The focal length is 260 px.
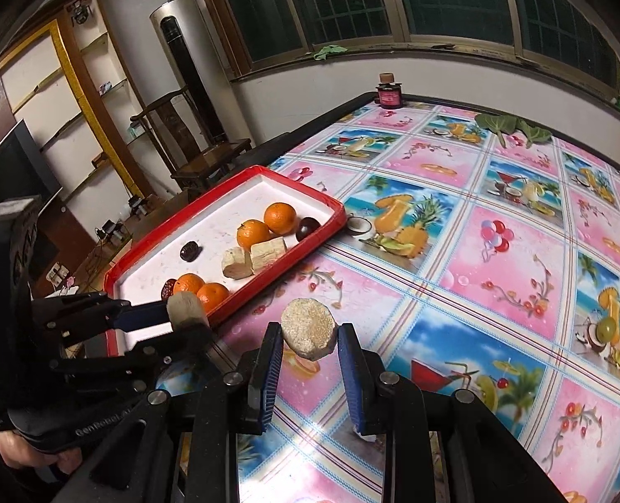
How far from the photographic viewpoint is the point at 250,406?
0.07m

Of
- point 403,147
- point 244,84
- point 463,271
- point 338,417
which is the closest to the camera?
point 338,417

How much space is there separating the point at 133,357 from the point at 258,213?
0.25 metres

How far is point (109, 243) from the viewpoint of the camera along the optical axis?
1458 millimetres

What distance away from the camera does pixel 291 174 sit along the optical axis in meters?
0.40

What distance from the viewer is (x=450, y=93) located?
946mm

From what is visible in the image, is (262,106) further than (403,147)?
Yes

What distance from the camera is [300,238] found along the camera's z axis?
26.0 cm

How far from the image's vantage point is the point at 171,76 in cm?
139.3

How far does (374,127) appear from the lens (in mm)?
461

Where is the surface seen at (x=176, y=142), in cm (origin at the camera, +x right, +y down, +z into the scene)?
(-89.0, -74.0, 143.3)

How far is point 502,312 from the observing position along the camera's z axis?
164 mm

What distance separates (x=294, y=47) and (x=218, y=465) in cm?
196.8

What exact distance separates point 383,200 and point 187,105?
6.067 ft

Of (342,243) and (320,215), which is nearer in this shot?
(342,243)

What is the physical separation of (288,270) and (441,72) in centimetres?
128.4

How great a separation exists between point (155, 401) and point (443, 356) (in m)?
0.18

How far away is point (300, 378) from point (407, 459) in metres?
0.15

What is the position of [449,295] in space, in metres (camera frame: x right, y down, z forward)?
(0.118, 0.036, 0.191)

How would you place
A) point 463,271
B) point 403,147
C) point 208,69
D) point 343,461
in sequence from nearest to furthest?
point 343,461
point 463,271
point 403,147
point 208,69

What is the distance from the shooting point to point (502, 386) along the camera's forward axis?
0.416ft

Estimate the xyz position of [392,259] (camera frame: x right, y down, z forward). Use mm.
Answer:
(78, 7, 234)

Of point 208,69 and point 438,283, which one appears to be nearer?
point 438,283
